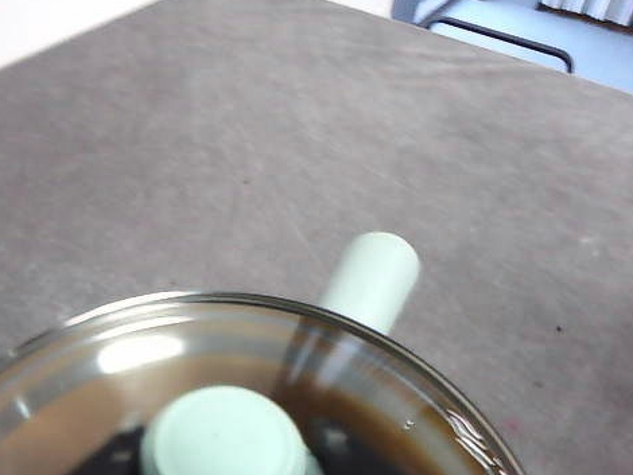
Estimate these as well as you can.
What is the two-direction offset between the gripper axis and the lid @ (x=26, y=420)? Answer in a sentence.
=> Go 5.8cm to the left and 2.2cm down.
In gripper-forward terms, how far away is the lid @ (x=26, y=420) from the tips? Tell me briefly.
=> 4.3cm or so.
